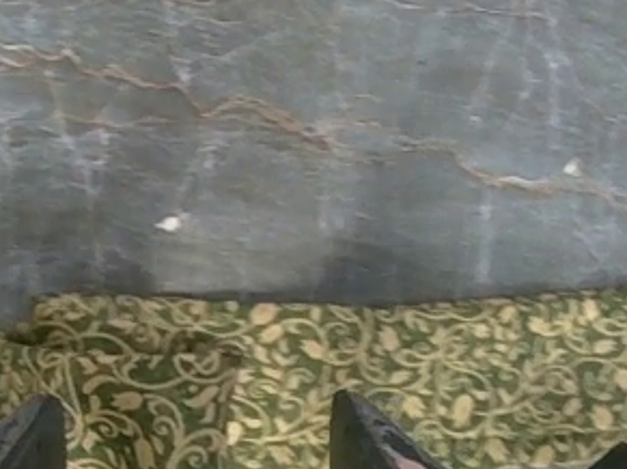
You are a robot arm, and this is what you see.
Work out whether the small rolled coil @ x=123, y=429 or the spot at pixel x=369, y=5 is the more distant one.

The spot at pixel x=369, y=5

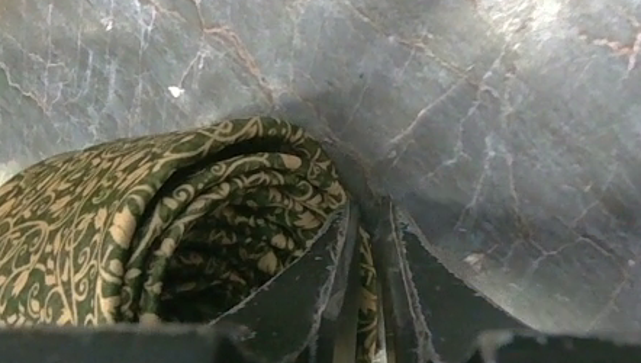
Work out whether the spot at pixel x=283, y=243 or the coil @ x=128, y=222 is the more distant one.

The spot at pixel x=283, y=243

